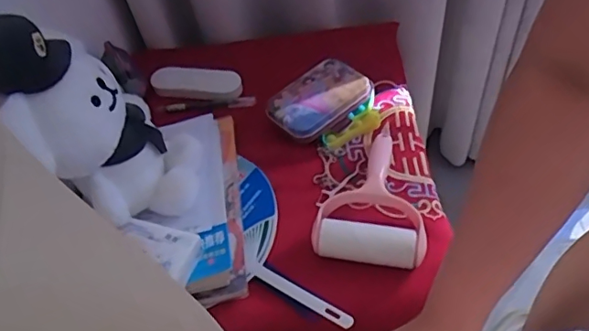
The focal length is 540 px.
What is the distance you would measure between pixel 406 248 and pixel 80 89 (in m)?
0.36

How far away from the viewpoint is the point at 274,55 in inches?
32.44

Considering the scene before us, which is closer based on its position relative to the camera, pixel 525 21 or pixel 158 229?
pixel 158 229

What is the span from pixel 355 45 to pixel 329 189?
12.38 inches

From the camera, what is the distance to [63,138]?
48.1 cm

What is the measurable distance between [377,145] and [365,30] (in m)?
0.29

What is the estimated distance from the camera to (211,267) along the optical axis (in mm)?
544

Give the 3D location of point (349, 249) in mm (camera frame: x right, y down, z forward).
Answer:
(60, 91, 584)

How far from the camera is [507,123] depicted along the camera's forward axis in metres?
0.39

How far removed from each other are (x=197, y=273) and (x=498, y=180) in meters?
0.31

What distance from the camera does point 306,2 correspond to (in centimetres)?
87.1

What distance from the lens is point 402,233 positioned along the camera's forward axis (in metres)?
0.57

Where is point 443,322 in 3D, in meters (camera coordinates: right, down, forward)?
(0.108, 0.114, 0.388)

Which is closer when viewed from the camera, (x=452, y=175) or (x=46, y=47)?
(x=46, y=47)

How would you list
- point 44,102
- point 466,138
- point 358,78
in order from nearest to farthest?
point 44,102 → point 358,78 → point 466,138

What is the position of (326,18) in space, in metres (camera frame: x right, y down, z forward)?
(0.055, -0.248, 0.903)

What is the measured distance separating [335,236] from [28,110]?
328mm

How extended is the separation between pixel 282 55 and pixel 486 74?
44.0 cm

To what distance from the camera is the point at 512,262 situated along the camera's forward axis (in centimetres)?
38.3

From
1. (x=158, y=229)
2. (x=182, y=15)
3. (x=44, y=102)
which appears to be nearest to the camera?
(x=44, y=102)

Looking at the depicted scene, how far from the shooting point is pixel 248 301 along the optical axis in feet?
1.86

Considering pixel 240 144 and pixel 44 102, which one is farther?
pixel 240 144

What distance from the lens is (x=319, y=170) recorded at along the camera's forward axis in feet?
2.22
